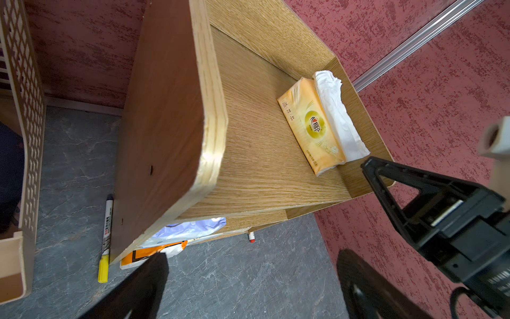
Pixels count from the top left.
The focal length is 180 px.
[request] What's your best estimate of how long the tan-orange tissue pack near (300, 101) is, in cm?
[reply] 12 centimeters
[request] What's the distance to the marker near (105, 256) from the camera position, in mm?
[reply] 316 millimeters
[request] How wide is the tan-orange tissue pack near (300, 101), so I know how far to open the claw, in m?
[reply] 0.05 meters
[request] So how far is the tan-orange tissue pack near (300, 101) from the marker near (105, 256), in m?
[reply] 0.41 meters
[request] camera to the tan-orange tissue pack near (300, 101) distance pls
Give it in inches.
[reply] 10 inches
